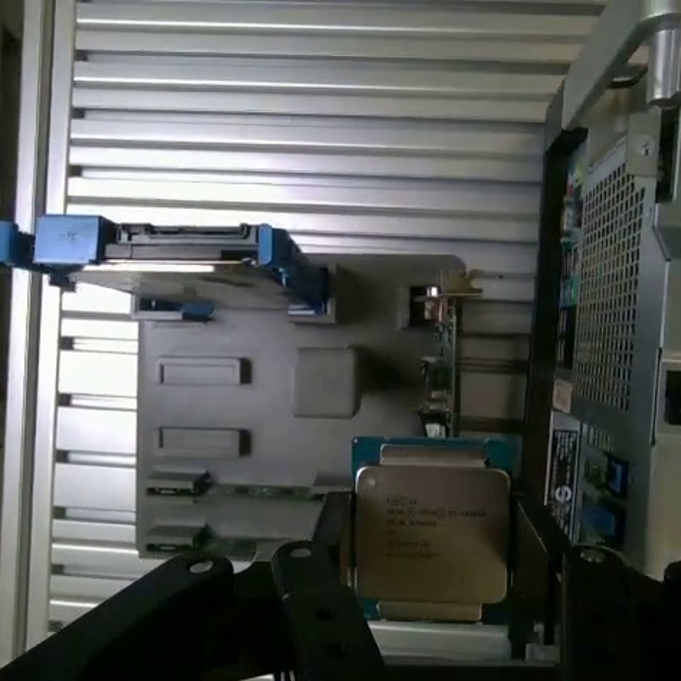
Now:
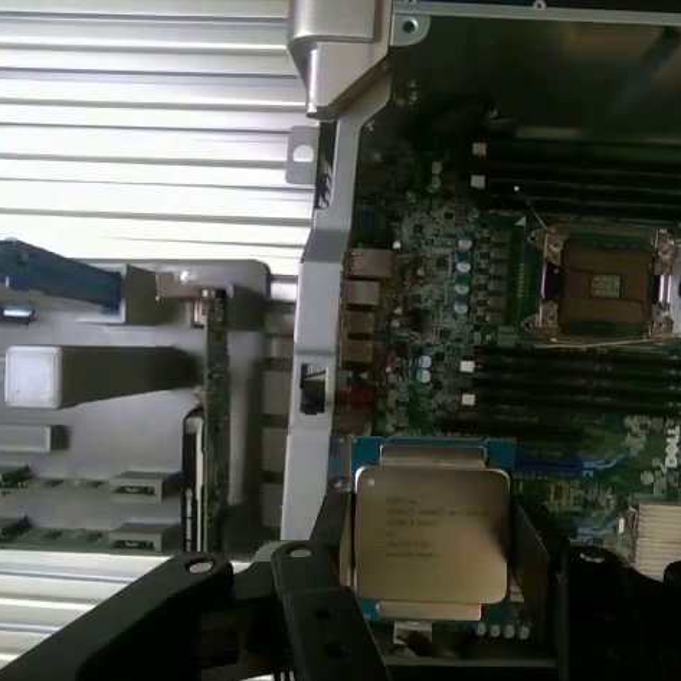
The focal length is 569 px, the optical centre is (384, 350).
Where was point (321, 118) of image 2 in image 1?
[664, 105]
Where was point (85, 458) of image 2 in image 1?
[271, 464]
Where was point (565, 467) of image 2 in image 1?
out of view
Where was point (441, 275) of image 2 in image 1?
hidden
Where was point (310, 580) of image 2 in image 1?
on the gripper
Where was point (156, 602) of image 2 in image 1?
on the gripper
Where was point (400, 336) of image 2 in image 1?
hidden
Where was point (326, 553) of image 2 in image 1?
on the gripper
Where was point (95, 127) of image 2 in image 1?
[277, 114]
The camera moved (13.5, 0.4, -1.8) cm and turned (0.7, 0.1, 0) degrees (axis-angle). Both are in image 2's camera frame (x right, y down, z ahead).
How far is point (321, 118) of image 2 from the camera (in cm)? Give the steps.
Same point in image 1: (664, 105)
Lens distortion: small
Without the rotation = (664, 105) rotated by (-0.7, -0.1, 0) degrees = (661, 113)
Shift in x = 661 - 321 = 340 px
Pixels from centre = 661 - 384 = 277 px
Depth = (focal length · move right - pixels from centre · move ahead) / shift = (569 · 13.5 - 277 · (-1.8)) / 340 = (7681.5 - (-498.6)) / 340 = 8180.1 / 340 = 24.1 cm
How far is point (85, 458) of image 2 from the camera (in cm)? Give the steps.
Same point in image 1: (271, 464)
Lens distortion: small
Without the rotation = (271, 464) rotated by (-0.7, -0.1, 0) degrees = (270, 471)
Shift in x = 270 - 85 = 185 px
Pixels from centre = 270 - 384 = -114 px
Depth = (focal length · move right - pixels from centre · move ahead) / shift = (569 · 13.5 - (-114) · (-1.8)) / 185 = (7681.5 - 205.2) / 185 = 7476.3 / 185 = 40.4 cm
